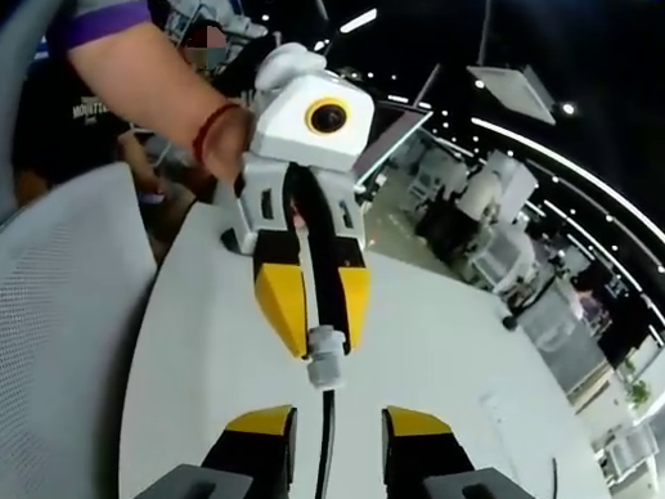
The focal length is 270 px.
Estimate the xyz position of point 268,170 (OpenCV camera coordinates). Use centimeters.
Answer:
(-4.2, -5.2, 17.0)

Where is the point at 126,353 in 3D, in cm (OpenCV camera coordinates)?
(-24.0, 11.3, 23.2)

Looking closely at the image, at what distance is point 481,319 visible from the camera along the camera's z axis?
73.4cm

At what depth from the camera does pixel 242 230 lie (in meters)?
0.147

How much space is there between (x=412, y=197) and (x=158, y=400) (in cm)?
476.6

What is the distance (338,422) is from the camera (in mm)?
275

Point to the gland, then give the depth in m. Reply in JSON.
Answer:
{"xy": [324, 350], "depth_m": 0.125}

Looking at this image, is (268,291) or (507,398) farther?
(507,398)

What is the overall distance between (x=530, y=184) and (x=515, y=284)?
279.8cm

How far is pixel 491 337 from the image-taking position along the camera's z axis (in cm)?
66.6

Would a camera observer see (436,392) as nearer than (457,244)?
Yes

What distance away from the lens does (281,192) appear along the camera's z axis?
0.165m

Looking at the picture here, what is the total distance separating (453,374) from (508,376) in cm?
25.3

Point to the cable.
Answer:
[320,472]

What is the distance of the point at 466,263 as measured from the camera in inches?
121.42

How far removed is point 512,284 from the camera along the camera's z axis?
8.052ft

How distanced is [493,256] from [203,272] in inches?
114.16

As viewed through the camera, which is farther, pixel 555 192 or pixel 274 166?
pixel 555 192

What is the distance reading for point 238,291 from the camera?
0.382 m
